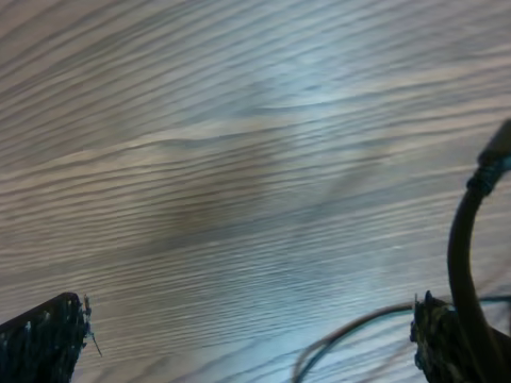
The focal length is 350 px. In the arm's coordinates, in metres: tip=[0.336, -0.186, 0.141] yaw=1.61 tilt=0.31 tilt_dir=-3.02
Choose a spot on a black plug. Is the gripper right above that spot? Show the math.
Black plug: at (507, 142)
Where the gripper would land: (259, 209)
Error right in the picture ≈ 0.164 m
Error up in the picture ≈ 0.049 m
Picture right, in the arm's axes = (cos(yaw), sin(yaw)) = (cos(1.61), sin(1.61)) = (-0.039, 0.999)
Picture up, in the arm's axes = (-sin(yaw), cos(yaw)) = (-0.999, -0.039)
Move = error right · picture right + error up · picture up = 0.164 · (-0.039, 0.999) + 0.049 · (-0.999, -0.039) = (-0.055, 0.162) m
Target = tip + move = (0.336, -0.186) + (-0.055, 0.162) = (0.281, -0.024) m
Length of the move = √((-0.055)² + 0.162²) = 0.171 m
Lined up (within 0.02 m)? 0.171 ≥ 0.02, so no
